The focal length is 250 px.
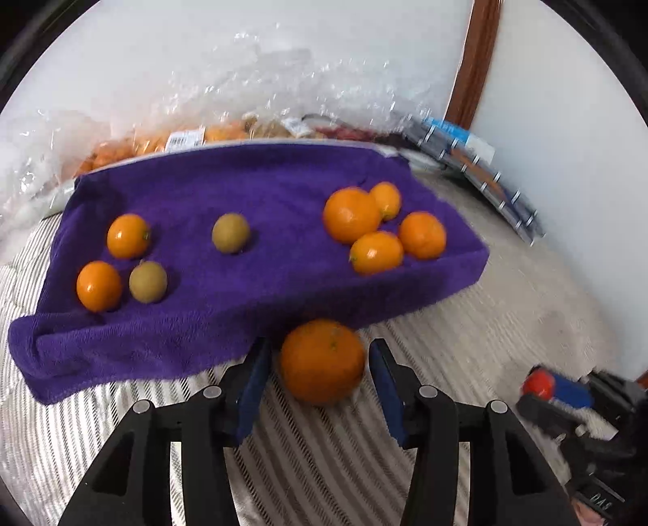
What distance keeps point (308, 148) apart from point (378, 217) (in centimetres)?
14.3

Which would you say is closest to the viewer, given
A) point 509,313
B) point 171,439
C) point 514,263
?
point 171,439

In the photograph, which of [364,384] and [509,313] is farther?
[509,313]

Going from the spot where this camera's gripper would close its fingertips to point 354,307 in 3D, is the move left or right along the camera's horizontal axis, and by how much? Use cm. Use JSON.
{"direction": "right", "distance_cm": 1.9}

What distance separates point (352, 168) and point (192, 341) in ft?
0.837

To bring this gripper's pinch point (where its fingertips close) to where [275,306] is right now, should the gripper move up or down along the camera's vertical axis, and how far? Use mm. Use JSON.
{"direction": "up", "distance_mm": 23}

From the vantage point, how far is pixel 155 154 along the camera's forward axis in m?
0.201

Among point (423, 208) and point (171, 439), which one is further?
point (423, 208)

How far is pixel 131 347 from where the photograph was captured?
88 mm

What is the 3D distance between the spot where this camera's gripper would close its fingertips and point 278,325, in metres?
0.028

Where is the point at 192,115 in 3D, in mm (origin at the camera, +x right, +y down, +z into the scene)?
(-190, -247, 273)

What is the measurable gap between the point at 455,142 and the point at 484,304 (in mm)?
276

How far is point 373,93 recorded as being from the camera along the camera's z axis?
1.132ft

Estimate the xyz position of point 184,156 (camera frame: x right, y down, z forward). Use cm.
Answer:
(-14.3, -13.0, 20.8)

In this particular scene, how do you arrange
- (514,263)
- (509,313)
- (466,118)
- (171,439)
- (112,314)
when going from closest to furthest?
(171,439) → (112,314) → (509,313) → (514,263) → (466,118)

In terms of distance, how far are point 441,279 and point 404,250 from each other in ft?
0.139

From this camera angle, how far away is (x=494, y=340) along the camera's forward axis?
161 mm

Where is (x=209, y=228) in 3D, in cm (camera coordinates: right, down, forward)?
(-8.8, -4.1, 18.0)

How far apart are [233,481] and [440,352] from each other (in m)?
0.145

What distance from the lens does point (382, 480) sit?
0.299 feet

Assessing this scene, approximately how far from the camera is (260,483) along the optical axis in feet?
0.276

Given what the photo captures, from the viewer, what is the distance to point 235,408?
70mm

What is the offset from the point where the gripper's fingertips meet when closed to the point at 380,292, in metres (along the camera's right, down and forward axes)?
(0.033, -0.028, 0.004)

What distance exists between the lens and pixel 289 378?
4.08 inches

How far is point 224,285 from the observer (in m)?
0.148

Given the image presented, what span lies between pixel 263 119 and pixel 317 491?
405mm

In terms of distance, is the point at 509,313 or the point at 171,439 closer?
the point at 171,439
